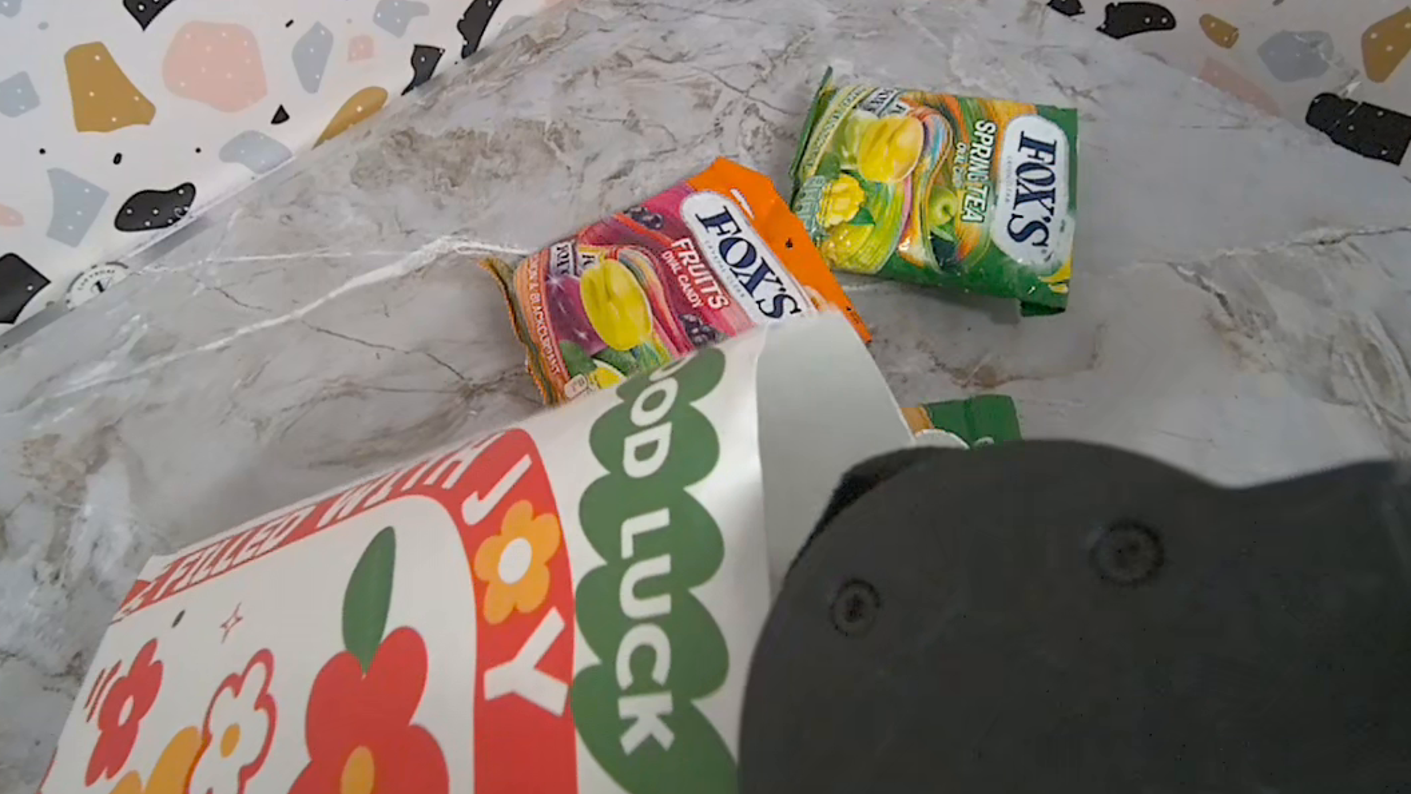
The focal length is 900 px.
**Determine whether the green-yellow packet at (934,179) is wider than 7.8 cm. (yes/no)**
yes

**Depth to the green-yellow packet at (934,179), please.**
471 mm

